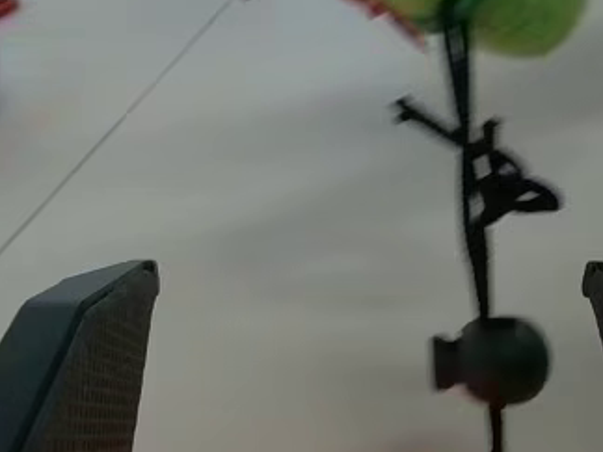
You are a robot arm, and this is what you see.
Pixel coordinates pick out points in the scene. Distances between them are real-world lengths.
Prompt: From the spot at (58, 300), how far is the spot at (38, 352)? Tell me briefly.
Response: Somewhere around 10 mm.

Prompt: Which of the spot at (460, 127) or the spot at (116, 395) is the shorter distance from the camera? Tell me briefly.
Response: Closer: the spot at (116, 395)

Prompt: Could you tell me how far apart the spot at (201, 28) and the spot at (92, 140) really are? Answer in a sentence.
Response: My estimate is 157 mm.

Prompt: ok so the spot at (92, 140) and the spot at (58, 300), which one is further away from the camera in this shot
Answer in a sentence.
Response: The spot at (92, 140) is the more distant one.

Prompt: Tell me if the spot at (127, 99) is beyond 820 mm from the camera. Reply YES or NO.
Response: NO

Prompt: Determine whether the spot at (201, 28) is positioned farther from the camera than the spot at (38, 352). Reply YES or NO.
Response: YES

